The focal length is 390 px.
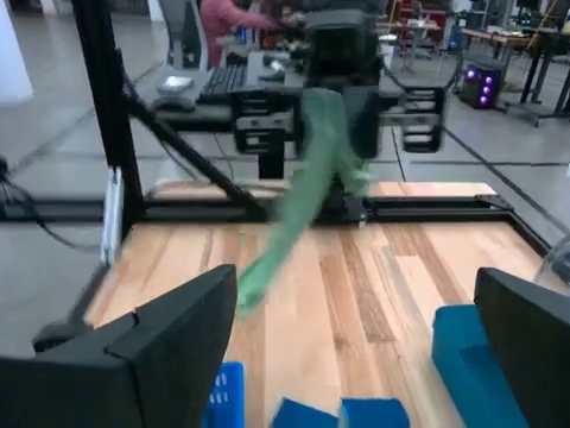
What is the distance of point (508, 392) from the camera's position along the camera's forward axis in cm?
42.4

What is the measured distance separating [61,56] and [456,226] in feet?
20.781

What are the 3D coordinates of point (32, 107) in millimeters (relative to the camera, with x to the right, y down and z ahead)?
(-2544, -1078, 4160)

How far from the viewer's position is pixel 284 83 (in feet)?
3.562

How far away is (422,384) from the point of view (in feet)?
1.437

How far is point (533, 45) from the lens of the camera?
14.168ft

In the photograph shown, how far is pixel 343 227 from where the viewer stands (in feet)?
2.394

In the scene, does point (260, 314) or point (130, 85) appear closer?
point (260, 314)

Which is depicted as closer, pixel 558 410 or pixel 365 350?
pixel 558 410

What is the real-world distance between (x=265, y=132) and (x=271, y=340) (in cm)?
27.7

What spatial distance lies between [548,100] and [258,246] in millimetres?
5494

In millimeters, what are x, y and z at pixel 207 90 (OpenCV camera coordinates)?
(-238, -382, 1230)

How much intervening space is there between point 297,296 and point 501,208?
0.495 metres

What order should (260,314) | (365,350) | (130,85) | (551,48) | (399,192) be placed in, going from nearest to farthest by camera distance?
(365,350)
(260,314)
(130,85)
(399,192)
(551,48)

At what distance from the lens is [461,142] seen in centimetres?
367.9

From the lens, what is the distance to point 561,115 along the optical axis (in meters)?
4.412

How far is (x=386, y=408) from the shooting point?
1.311ft

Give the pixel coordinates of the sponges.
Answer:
(252, 279)
